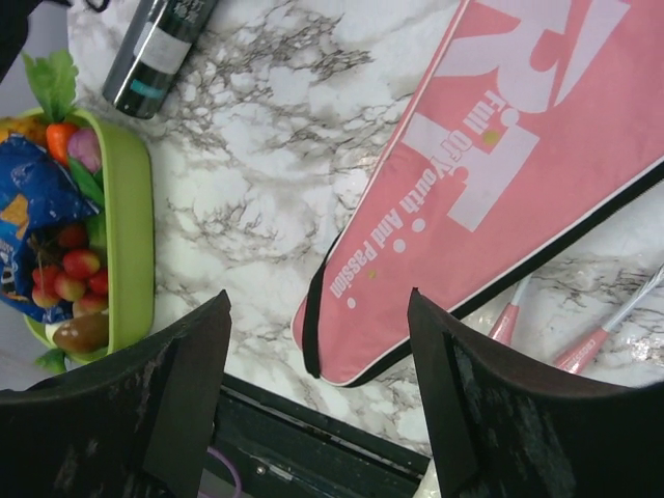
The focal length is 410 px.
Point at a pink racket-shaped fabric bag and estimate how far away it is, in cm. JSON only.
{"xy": [498, 156], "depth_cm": 30.3}
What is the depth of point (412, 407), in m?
0.402
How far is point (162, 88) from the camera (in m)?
0.497
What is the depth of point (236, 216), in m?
0.497
